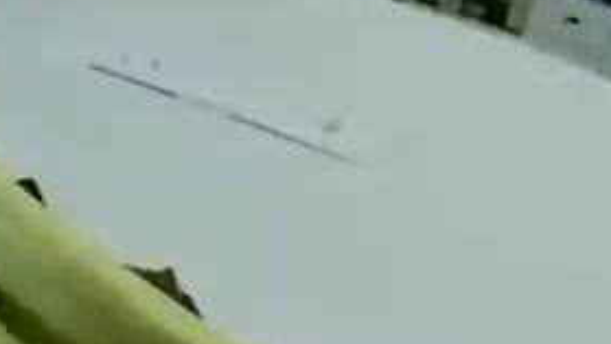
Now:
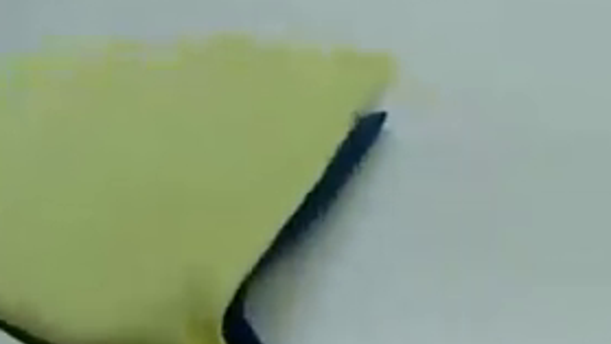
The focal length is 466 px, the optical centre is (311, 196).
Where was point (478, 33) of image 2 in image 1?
[508, 337]
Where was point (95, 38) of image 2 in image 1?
[50, 174]
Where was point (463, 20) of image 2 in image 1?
[496, 303]
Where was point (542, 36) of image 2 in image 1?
out of view
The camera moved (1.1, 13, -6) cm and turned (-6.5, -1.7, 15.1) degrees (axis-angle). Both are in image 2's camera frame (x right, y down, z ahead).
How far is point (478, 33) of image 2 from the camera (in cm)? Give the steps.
In image 1: (508, 337)
Lens distortion: too large to triangulate
Estimated depth ≈ 28.9 cm
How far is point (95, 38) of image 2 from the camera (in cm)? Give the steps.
In image 1: (50, 174)
Lens distortion: too large to triangulate
Estimated depth ≈ 33.9 cm
